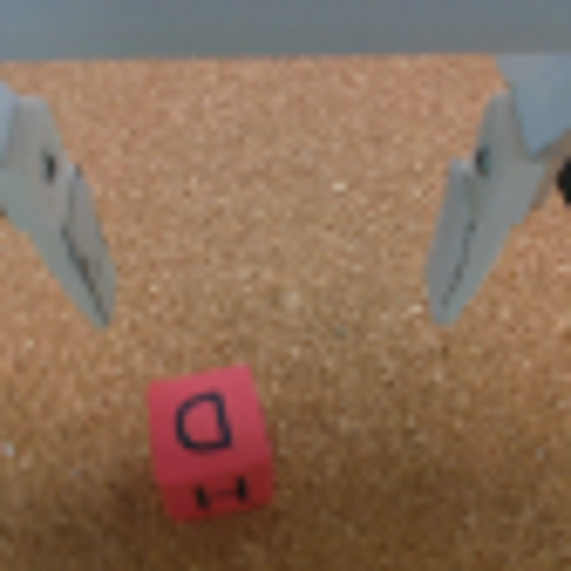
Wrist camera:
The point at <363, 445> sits 25 cm from the camera.
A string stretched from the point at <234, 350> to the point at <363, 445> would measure 6 cm.
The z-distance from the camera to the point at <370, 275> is 30 cm.
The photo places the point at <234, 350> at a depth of 28 cm.
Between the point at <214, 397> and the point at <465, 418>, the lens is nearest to the point at <214, 397>.
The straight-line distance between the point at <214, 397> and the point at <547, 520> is 12 cm.
